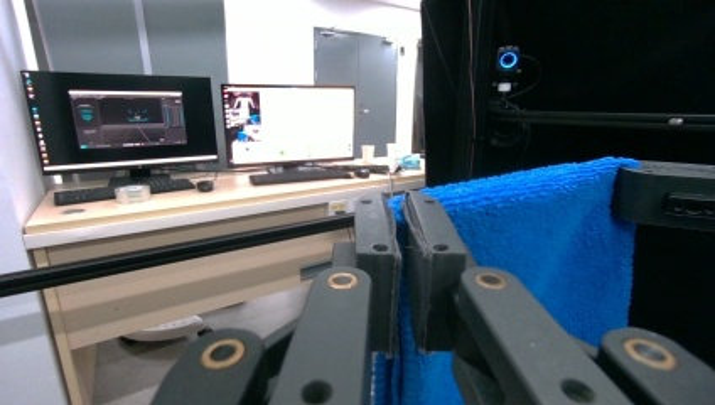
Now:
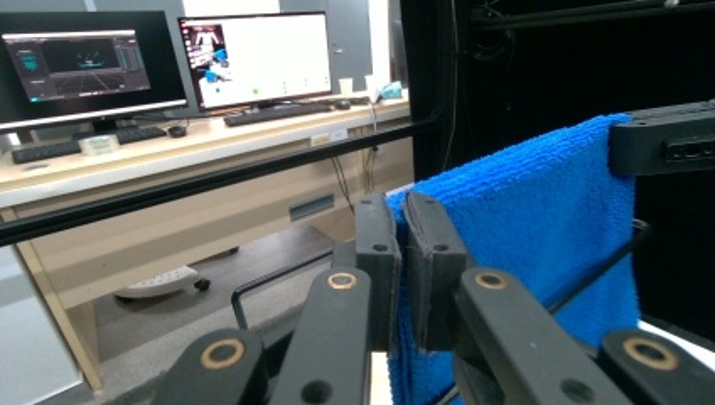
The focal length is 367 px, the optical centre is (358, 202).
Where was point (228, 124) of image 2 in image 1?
[253, 182]
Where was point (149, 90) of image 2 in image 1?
[185, 144]
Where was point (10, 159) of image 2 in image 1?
[52, 200]
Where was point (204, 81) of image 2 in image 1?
[237, 141]
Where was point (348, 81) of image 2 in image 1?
[370, 149]
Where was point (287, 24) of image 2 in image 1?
[318, 95]
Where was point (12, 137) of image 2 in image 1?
[57, 178]
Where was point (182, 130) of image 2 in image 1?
[210, 185]
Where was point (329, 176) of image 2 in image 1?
[343, 240]
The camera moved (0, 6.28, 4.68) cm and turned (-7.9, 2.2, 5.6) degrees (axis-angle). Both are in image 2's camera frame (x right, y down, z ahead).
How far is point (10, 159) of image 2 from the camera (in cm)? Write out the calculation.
Match in image 1: (52, 200)
Lens distortion: small
Without the rotation = (52, 200) rotated by (7.9, -2.2, -5.6) degrees = (25, 180)
Parallax in y = 180 - 159 = 21 px
Pixels from centre = 180 - 202 = -22 px
Depth = (focal length × move down - pixels from centre × move ahead) / parallax = (367 × 6.28 - (-22) × 4.68) / 21 = (2304.76 - (-102.96)) / 21 = 2407.72 / 21 = 114.7 cm
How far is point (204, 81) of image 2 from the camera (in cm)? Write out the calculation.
Match in image 1: (237, 141)
Lens distortion: small
Without the rotation = (237, 141) rotated by (7.9, -2.2, -5.6) degrees = (209, 100)
Parallax in y = 100 - 81 = 19 px
Pixels from centre = 100 - 202 = -102 px
Depth = (focal length × move down - pixels from centre × move ahead) / parallax = (367 × 6.28 - (-102) × 4.68) / 19 = (2304.76 - (-477.36)) / 19 = 2782.12 / 19 = 146.4 cm
